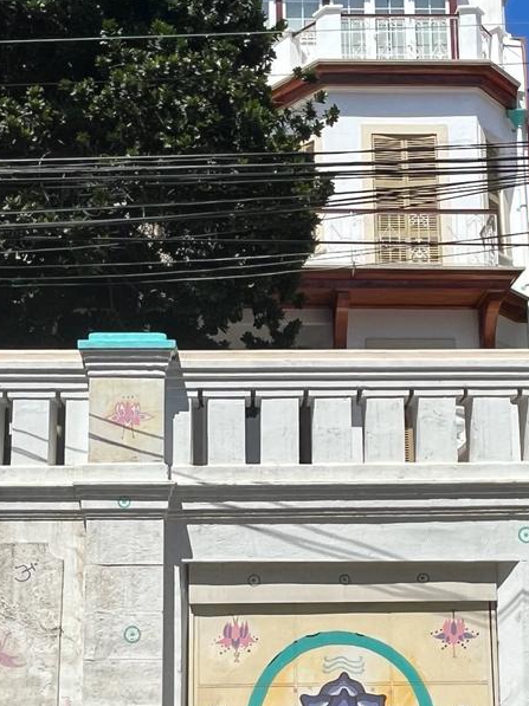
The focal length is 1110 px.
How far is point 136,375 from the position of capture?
934 centimetres

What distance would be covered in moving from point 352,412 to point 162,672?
2.72 meters

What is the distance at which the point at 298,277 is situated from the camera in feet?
51.9

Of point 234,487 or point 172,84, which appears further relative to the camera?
point 172,84

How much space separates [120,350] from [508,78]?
490 inches

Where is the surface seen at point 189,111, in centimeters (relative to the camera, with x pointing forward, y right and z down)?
(1360, -89, -287)

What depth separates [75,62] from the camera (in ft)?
46.4

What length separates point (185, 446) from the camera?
938 cm

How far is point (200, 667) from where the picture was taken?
9.08m

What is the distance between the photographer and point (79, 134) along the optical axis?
44.2 ft

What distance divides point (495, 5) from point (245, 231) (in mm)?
9412

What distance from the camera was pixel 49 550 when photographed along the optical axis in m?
8.99

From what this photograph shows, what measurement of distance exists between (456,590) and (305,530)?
138 cm

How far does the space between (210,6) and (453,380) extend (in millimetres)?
7297

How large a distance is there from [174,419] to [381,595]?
230 centimetres

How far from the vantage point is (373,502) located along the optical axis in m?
9.29

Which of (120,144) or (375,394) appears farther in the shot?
(120,144)

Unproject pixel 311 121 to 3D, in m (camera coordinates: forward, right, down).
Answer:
(17.03, 0.71, -3.45)

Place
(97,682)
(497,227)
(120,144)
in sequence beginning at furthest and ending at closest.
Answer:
(497,227) > (120,144) > (97,682)

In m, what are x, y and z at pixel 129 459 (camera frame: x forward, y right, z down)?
(9.15, -1.12, 0.88)

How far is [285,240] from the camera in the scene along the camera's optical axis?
1430cm

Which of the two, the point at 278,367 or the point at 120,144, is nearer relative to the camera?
the point at 278,367

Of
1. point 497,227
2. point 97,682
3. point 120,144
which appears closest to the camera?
point 97,682
